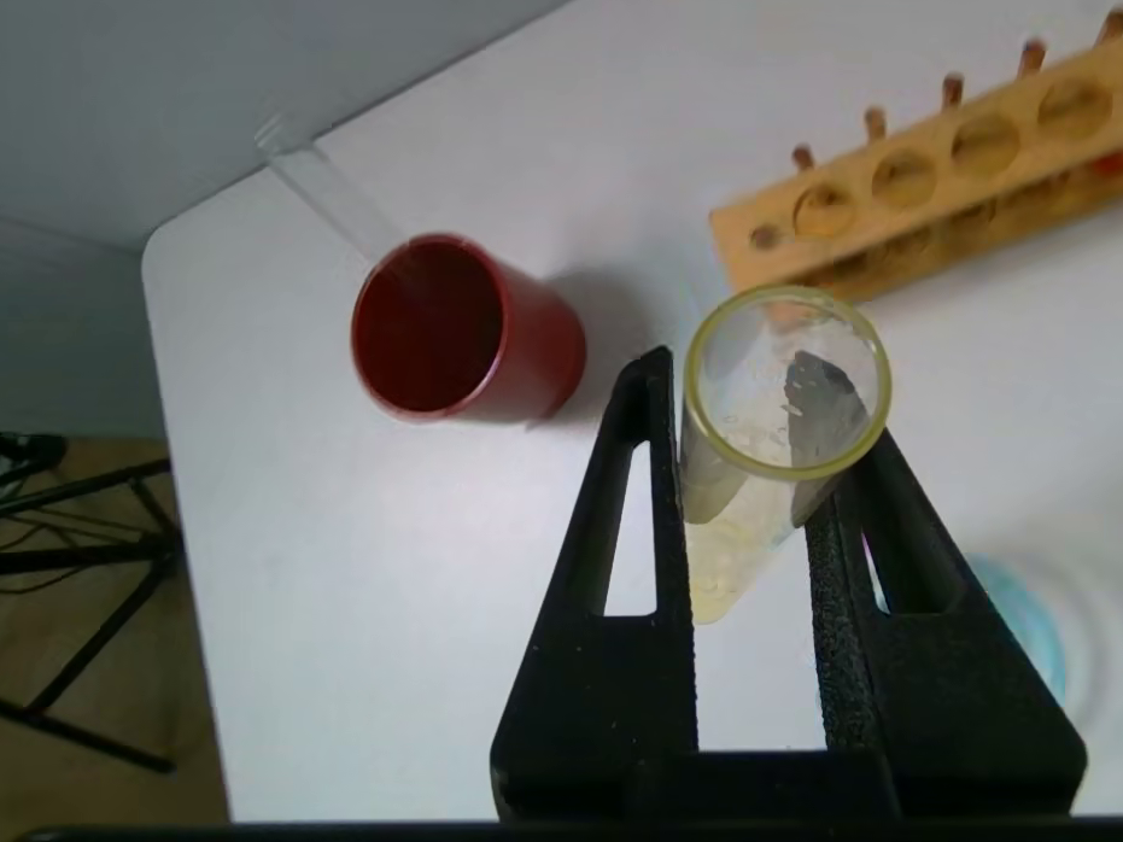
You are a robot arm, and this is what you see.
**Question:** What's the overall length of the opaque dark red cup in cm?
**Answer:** It's about 10.9 cm long.

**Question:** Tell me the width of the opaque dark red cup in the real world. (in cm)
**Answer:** Best guess: 7.7 cm.

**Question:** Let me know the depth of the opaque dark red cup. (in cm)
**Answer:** I'd say 40.4 cm.

